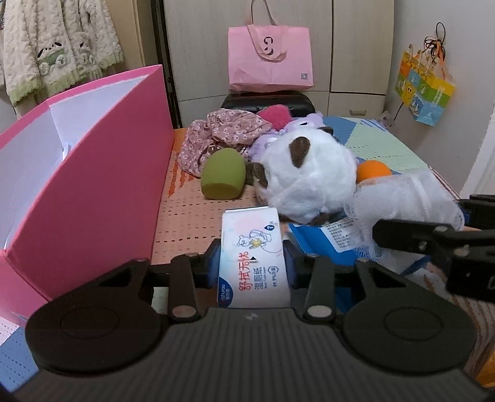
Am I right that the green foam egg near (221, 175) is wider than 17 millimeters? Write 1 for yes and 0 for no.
1
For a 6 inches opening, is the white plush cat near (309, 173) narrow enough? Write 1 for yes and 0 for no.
1
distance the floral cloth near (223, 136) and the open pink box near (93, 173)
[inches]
approximately 6.3 inches
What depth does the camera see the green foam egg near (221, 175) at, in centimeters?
approximately 19.5 centimeters
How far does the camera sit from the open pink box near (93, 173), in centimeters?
approximately 9.5 centimeters
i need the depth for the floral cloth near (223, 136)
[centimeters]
approximately 23.8 centimeters
